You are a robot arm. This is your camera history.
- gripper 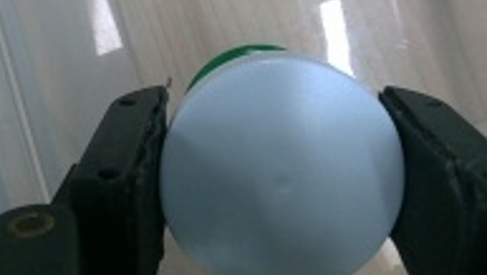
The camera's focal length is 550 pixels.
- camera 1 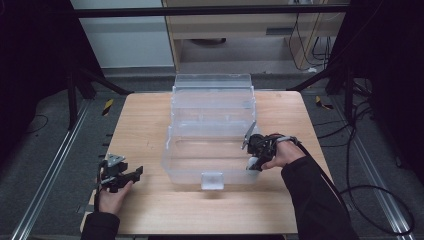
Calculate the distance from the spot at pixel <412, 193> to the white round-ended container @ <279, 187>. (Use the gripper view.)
0.8in
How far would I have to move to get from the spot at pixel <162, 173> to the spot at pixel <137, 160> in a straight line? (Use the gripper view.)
0.4in
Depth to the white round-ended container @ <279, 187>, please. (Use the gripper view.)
3.4in
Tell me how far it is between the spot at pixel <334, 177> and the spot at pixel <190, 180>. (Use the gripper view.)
0.9in
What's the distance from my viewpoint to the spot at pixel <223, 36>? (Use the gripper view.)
6.7in
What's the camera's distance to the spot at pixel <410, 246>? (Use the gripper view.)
3.5in
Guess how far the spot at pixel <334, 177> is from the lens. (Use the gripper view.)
3.4in
